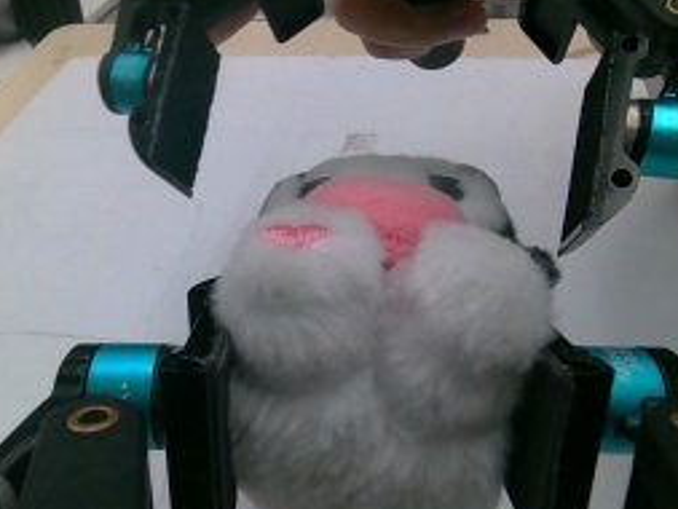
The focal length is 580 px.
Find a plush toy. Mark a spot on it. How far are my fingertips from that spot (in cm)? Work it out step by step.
Where the fingertips would meet: at (352, 330), depth ≈ 11.4 cm
Plush toy: at (384, 287), depth ≈ 8.5 cm
Forward = object depth − fingertip depth = 8.5 − 11.4 = -2.9 cm
Right of the fingertips ≈ 0.2 cm
Down from the fingertips ≈ -0.8 cm
Total distance = √(forward² + right² + down²) = √((-2.9)² + 0.2² + (-0.8)²) = 3.0 cm
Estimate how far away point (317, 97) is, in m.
0.472
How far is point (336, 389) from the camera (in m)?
0.084
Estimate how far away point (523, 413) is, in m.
0.086
